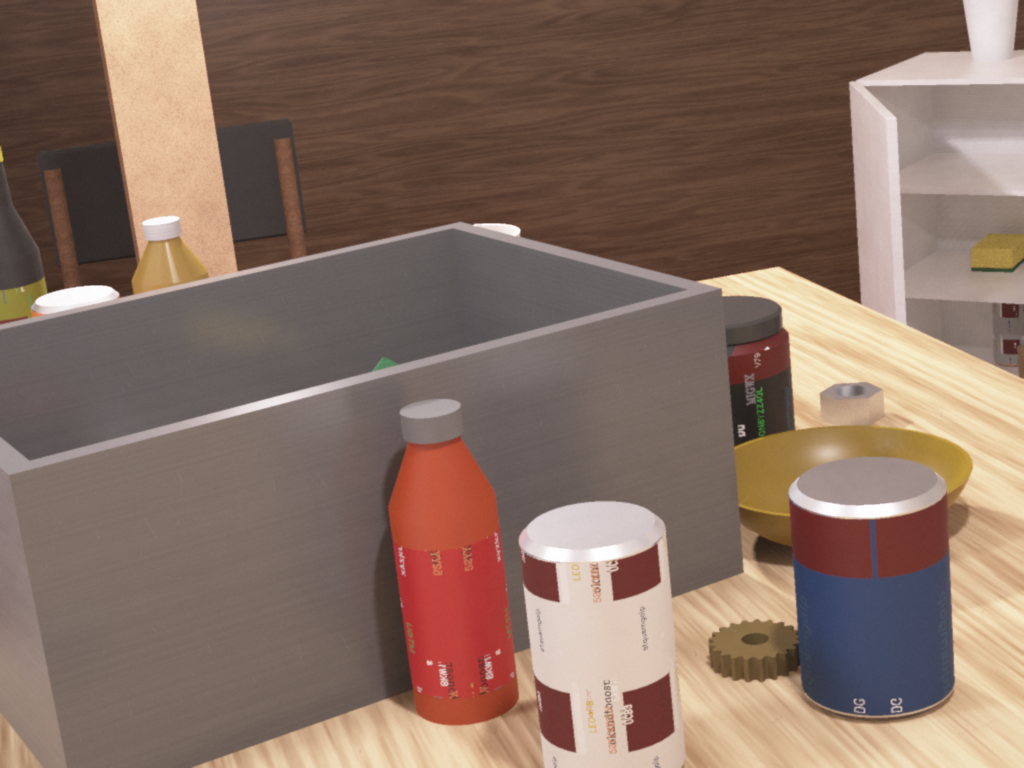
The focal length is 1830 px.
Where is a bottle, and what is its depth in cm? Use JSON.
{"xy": [451, 573], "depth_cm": 89.0}
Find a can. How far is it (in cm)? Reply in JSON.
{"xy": [873, 587], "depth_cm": 84.8}
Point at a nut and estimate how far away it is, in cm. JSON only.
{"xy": [852, 404], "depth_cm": 127.7}
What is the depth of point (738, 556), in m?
1.054
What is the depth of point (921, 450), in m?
1.135
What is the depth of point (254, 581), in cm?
89.9
